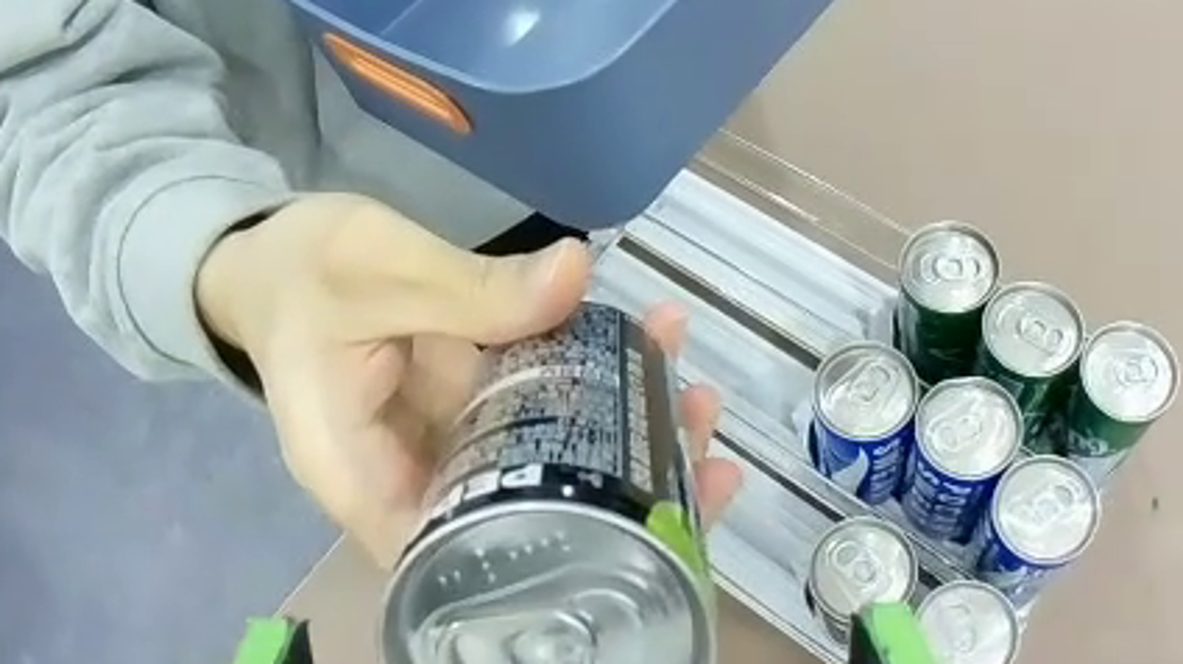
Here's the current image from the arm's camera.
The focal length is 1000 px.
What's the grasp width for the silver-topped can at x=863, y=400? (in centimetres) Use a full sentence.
The real-world width of the silver-topped can at x=863, y=400 is close to 4.7 cm.
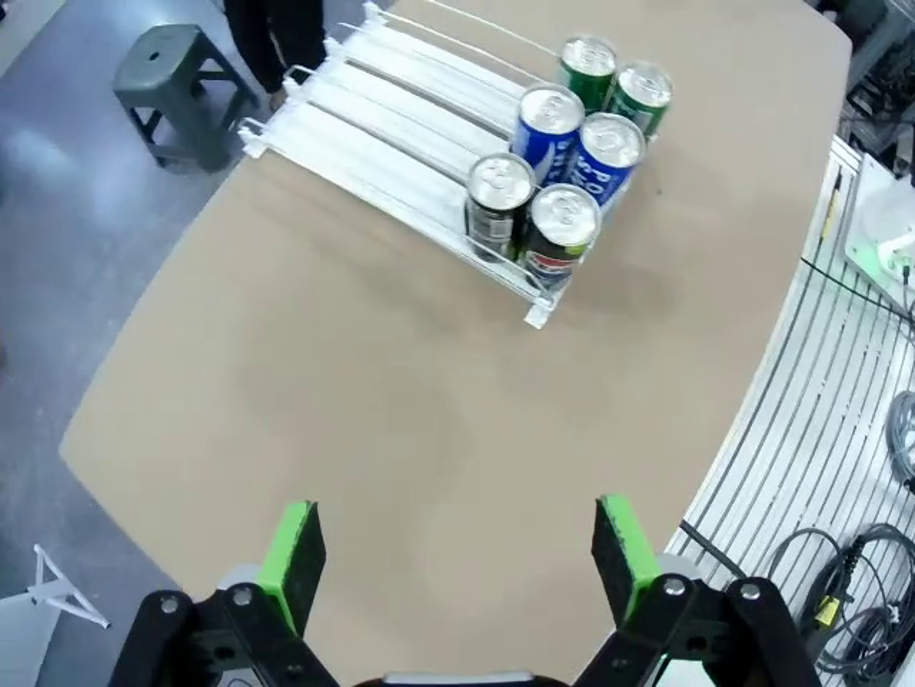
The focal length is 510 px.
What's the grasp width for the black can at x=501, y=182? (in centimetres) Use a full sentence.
The real-world width of the black can at x=501, y=182 is close to 4.7 cm.
